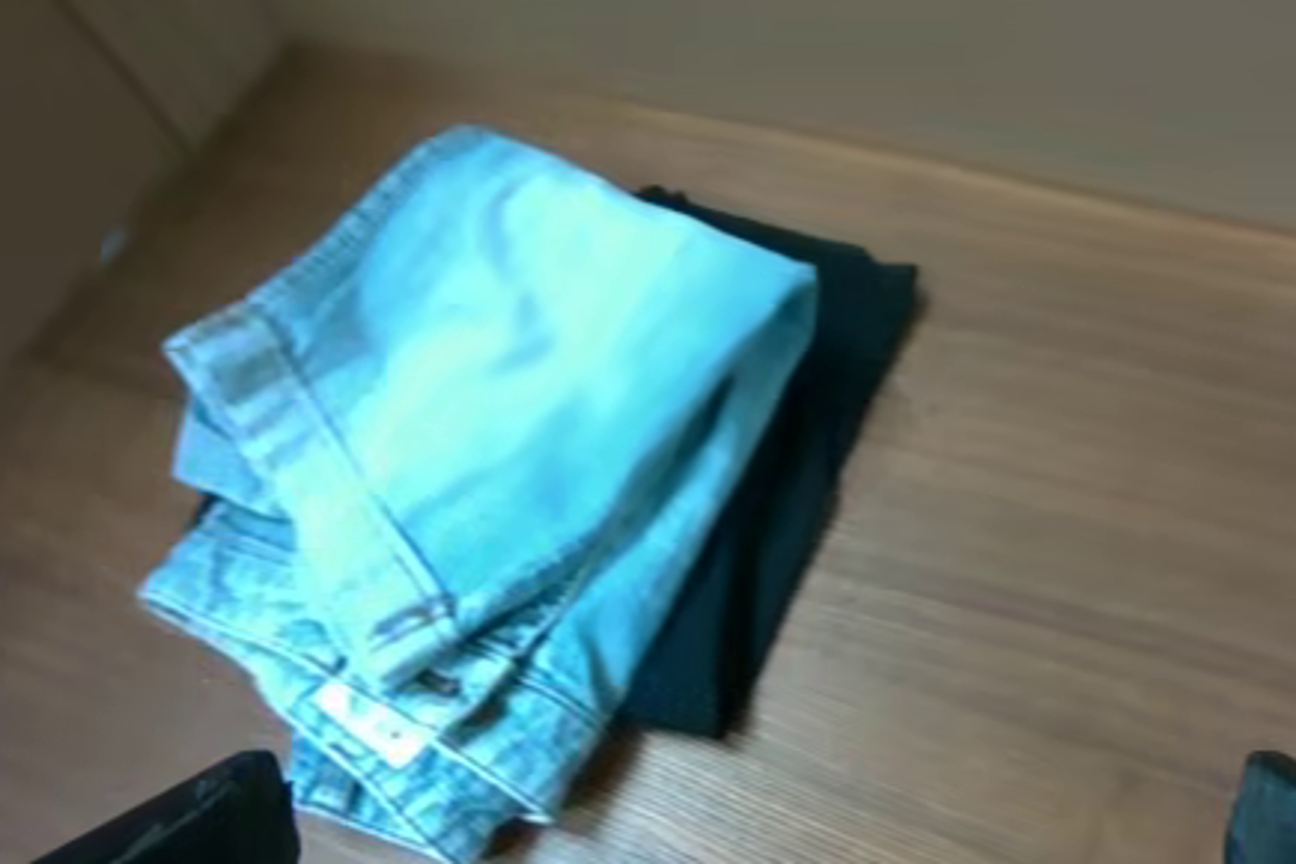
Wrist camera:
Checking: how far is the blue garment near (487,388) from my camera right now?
416 mm.

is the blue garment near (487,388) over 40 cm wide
No.

